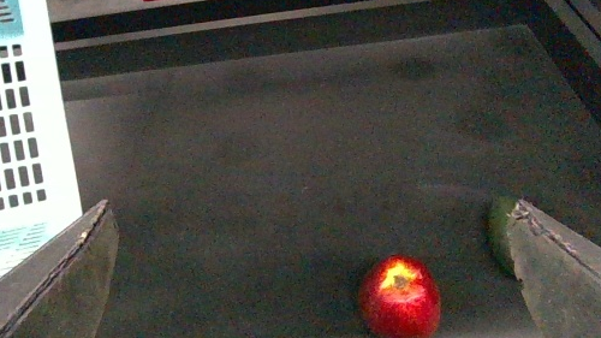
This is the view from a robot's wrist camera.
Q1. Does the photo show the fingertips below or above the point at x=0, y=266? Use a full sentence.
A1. In the photo, the fingertips are above the point at x=0, y=266.

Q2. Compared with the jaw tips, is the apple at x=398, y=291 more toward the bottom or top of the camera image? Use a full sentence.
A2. The apple at x=398, y=291 is closer to the bottom edge than the jaw tips.

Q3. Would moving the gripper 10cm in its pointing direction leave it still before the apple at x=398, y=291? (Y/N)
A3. Y

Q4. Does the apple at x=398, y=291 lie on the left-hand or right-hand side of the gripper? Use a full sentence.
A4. Measured against the claw, the apple at x=398, y=291 lies right.

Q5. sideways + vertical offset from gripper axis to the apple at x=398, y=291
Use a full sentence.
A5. Shift 11.3cm right and 29.2cm down.

